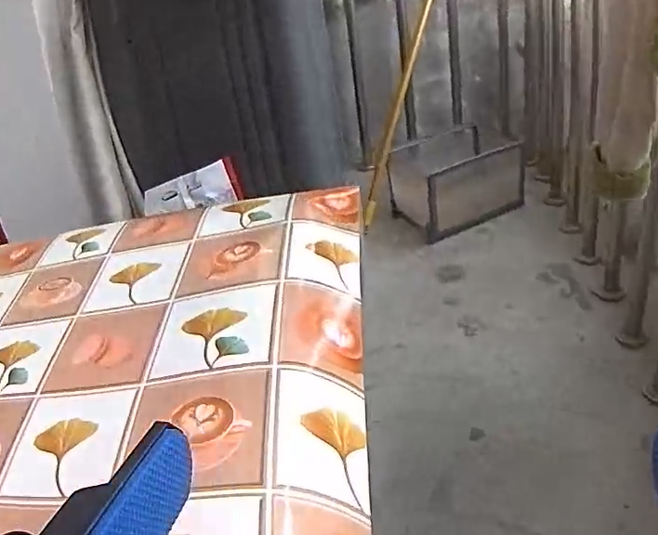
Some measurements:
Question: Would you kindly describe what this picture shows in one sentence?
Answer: A table covered with a checked cloth of ginkgo leaves and coffee cups stands in a room with a bare concrete floor, a dark-edged box, a row of upright metal poles and a blue gripper finger in the foreground.

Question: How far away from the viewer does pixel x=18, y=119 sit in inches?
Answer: 45.5

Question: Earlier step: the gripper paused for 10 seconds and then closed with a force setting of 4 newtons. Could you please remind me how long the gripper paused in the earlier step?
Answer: The gripper paused for 10 seconds.

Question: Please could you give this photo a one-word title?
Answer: Workspace

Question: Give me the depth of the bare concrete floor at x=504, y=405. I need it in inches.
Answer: 35.0

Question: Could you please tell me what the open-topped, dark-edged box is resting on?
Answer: The box is resting on the floor.

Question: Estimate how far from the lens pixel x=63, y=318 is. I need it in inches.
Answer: 19.1

